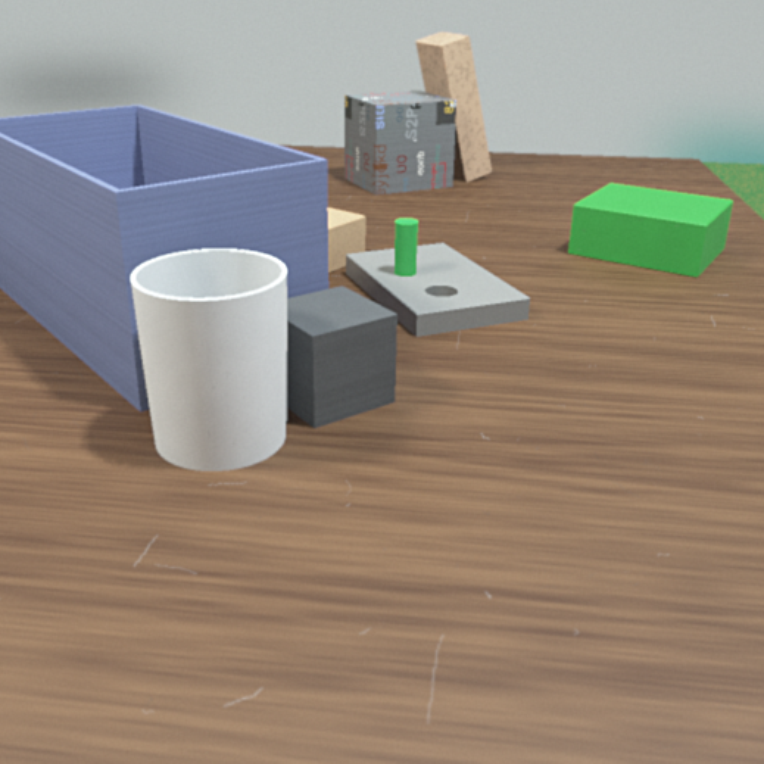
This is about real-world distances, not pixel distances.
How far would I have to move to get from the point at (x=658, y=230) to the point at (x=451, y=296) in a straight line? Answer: 0.148 metres
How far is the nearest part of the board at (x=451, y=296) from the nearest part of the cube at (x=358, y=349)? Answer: 0.049 metres
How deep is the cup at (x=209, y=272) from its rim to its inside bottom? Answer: 0.061 metres
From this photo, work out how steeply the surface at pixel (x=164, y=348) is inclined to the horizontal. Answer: 88 deg
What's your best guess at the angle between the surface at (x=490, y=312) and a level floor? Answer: 90 deg
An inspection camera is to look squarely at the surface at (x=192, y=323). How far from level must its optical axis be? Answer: 1 deg
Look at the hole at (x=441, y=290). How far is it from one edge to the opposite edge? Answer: 0.017 metres
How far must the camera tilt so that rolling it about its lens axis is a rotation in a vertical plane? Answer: 26 deg
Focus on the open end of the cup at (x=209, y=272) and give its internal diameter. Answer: 0.050 metres
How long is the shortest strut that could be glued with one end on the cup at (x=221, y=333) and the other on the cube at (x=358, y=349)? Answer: 0.006 metres
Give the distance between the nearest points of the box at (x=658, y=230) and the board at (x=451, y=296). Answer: 0.079 metres
